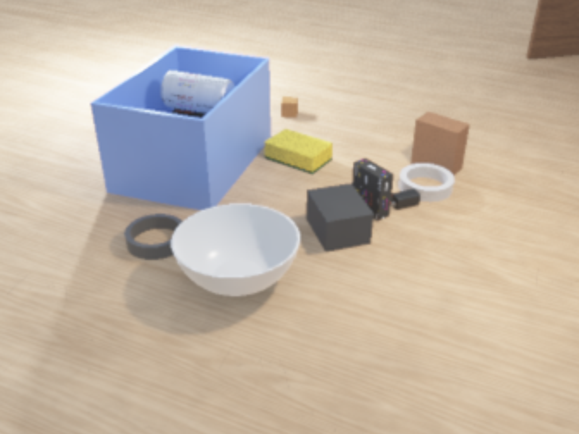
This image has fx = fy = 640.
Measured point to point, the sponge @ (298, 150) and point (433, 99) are 47 cm apart.
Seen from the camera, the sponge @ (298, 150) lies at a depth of 121 cm.
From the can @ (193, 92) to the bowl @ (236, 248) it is 33 cm.
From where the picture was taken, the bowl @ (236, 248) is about 100 cm away.
